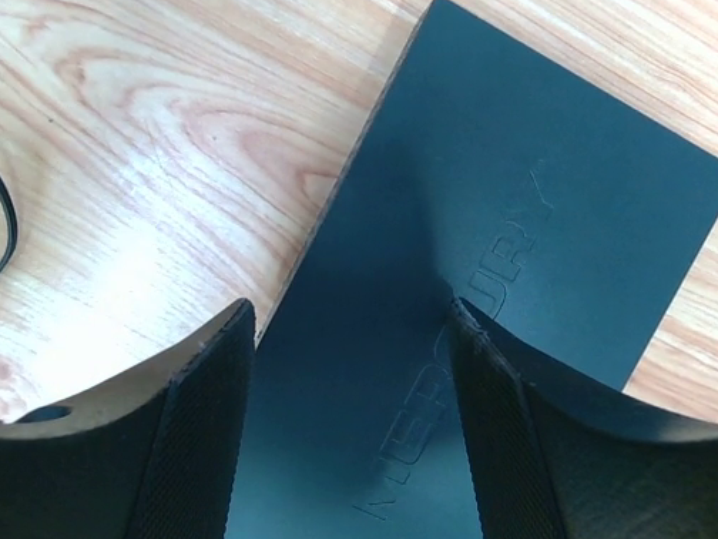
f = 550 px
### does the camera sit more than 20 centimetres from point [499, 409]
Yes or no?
no

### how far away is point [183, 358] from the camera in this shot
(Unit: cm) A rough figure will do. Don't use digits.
ten centimetres

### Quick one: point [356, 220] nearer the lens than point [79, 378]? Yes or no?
yes

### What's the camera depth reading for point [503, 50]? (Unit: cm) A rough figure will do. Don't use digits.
fourteen centimetres

